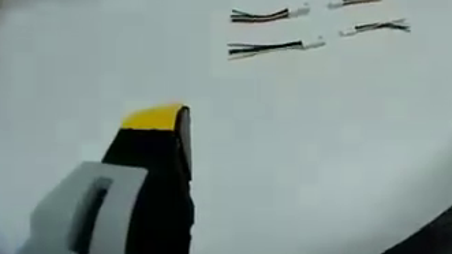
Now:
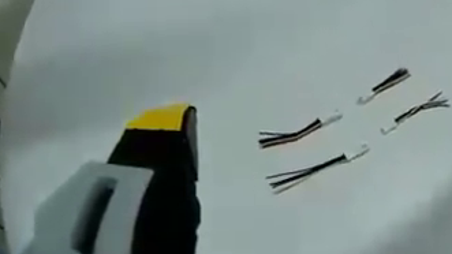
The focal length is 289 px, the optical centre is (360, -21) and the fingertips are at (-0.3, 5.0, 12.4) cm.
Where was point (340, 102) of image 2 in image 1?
[311, 0]
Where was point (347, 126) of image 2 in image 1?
[311, 21]
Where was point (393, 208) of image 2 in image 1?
[333, 98]
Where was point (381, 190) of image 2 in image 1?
[326, 79]
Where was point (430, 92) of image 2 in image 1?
[395, 16]
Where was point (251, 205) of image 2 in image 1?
[209, 67]
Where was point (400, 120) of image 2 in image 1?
[360, 29]
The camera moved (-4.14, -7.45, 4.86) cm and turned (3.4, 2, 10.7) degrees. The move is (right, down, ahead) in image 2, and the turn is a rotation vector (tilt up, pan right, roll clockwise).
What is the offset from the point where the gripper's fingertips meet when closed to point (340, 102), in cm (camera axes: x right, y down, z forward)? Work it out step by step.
In image 1: (311, 0)
Lens distortion: too large to triangulate
Depth ≈ 30.0 cm
Right of the camera ≈ -2.2 cm
Down from the camera ≈ 13.7 cm
From the fingertips = (right, down, depth) - fingertips = (-2.2, 13.7, 30.0) - (-0.3, 5.0, 12.4) = (-1.9, 8.7, 17.6) cm
Between the fingers? no
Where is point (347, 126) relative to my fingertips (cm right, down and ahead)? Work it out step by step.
In image 1: (311, 21)
Lens distortion: too large to triangulate
Depth ≈ 27.3 cm
Right of the camera ≈ -1.3 cm
Down from the camera ≈ 15.3 cm
From the fingertips = (right, down, depth) - fingertips = (-1.3, 15.3, 27.3) - (-0.3, 5.0, 12.4) = (-1.0, 10.3, 14.9) cm
Between the fingers? no
